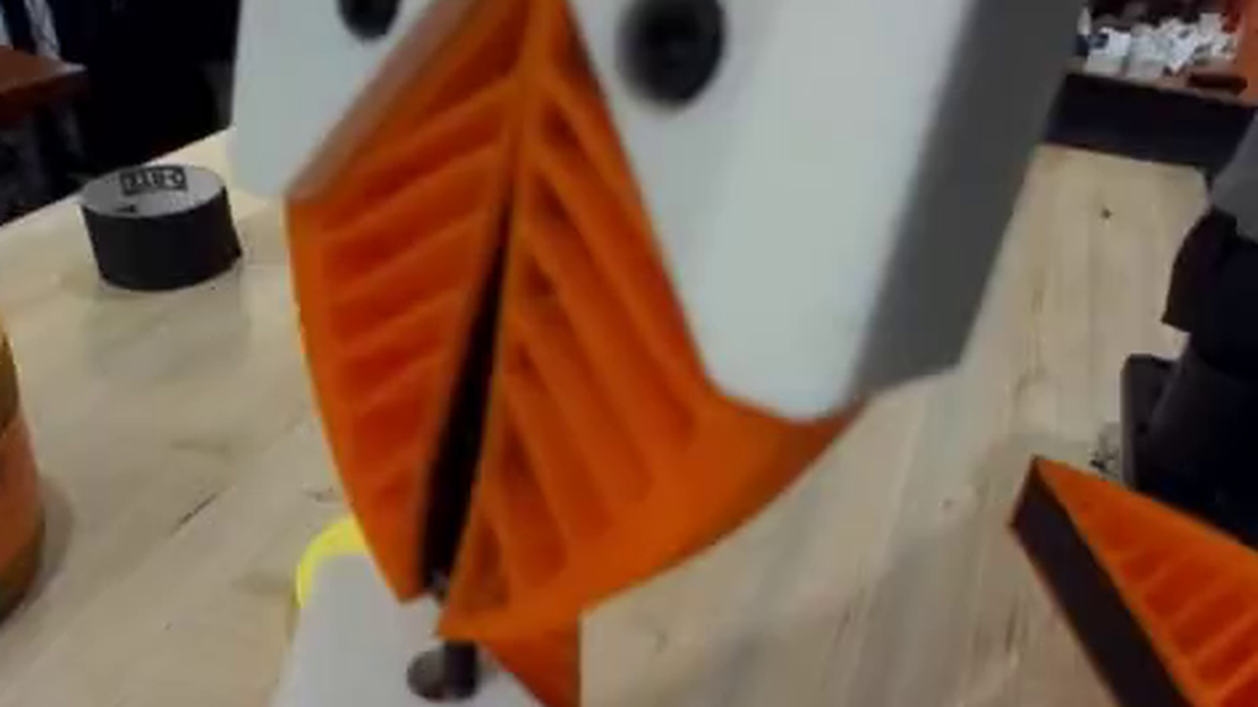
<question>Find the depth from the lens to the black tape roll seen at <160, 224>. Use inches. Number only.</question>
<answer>22.5</answer>
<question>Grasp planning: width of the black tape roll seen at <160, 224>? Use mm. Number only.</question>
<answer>83</answer>
